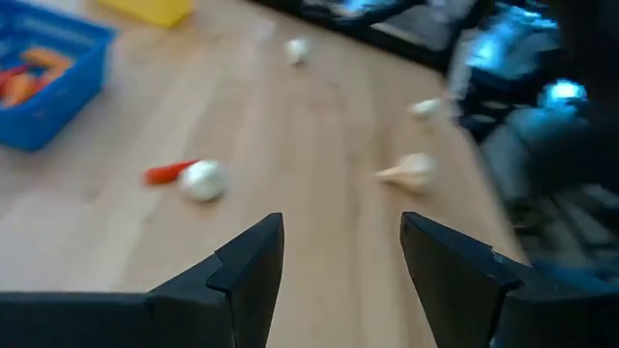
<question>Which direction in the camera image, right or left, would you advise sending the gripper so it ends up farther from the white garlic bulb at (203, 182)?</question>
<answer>right</answer>
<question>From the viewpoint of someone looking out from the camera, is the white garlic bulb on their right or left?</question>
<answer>left</answer>
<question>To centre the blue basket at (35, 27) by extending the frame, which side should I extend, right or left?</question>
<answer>left</answer>
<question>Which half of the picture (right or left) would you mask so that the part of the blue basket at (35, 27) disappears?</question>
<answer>left</answer>
